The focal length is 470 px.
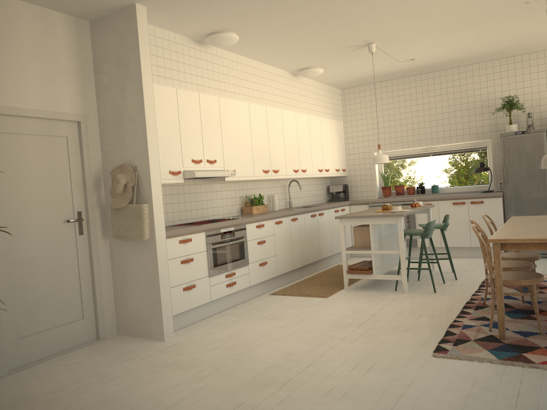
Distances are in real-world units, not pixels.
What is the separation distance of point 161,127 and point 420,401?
10.8 feet

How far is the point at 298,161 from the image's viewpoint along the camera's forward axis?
6.91 metres

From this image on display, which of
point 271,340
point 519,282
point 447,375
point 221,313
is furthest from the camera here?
point 221,313

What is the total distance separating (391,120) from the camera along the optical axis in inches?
313

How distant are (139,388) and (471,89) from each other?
643 centimetres

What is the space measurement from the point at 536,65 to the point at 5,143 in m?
6.79

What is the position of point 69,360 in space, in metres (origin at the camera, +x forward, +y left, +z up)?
(3.79, 1.63, -1.27)

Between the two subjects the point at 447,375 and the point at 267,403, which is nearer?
the point at 267,403

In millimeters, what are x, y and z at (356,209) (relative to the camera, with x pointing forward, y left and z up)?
(7780, -1355, -123)

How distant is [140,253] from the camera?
13.7 feet

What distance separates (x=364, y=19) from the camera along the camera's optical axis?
4.87 metres

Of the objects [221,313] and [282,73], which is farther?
[282,73]

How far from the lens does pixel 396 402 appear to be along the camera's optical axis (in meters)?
2.63

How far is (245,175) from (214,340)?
230 cm

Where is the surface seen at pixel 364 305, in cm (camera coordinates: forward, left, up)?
(474, -91, -104)

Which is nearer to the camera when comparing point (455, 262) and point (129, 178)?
point (129, 178)

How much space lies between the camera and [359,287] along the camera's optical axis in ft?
18.3

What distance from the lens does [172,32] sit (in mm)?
4796

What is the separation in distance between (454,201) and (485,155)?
105cm

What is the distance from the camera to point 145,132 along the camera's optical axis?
4.05 meters

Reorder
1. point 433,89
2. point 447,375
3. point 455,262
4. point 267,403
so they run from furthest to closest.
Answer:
point 433,89 > point 455,262 > point 447,375 > point 267,403

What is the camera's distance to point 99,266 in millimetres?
4272

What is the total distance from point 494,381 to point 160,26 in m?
4.08
